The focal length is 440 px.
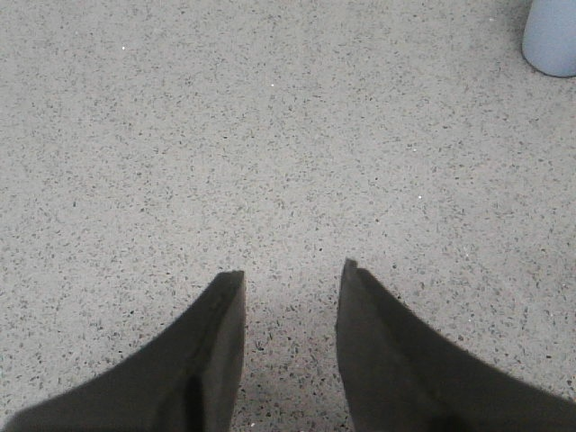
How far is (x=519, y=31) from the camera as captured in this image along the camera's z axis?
1.215ft

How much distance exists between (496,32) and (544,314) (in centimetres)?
23.3

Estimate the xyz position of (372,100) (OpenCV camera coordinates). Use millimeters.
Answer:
(65, -74, 342)

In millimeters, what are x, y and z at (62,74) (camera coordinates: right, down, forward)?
(-187, -100, 367)

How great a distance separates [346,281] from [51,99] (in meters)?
0.330

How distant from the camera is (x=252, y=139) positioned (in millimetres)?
329

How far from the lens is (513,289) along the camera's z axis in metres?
0.271

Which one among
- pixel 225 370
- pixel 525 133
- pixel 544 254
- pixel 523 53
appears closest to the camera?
pixel 225 370

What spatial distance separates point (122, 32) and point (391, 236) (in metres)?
0.288

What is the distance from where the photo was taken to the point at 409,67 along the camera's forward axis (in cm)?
35.6

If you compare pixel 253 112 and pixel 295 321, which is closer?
pixel 295 321

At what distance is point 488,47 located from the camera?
36.3 centimetres

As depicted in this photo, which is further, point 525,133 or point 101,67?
point 101,67

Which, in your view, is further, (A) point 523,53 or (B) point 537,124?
(A) point 523,53

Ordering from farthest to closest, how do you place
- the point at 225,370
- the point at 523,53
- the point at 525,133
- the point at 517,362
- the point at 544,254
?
the point at 523,53 → the point at 525,133 → the point at 544,254 → the point at 517,362 → the point at 225,370

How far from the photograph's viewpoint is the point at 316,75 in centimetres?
35.7

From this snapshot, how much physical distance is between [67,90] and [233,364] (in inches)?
12.96

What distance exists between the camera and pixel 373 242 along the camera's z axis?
288mm

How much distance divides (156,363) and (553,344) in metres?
0.258

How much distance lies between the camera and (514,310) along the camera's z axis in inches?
10.46

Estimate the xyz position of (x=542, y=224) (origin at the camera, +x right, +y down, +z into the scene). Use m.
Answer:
(0.165, 0.019, 0.290)

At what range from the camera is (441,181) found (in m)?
0.307

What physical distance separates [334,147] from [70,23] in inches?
10.44
